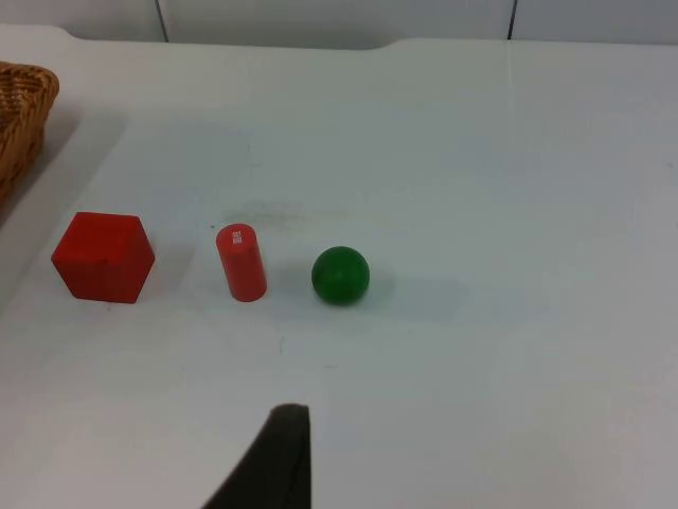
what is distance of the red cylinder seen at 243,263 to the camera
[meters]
Depth: 0.458 m.
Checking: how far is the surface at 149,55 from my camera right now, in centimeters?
It's about 72.3 cm away.
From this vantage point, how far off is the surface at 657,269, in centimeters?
That's 49.8 cm.
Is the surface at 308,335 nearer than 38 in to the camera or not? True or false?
true
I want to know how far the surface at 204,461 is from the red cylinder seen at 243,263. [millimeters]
136 mm or so.
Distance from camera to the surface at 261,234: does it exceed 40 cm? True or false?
true
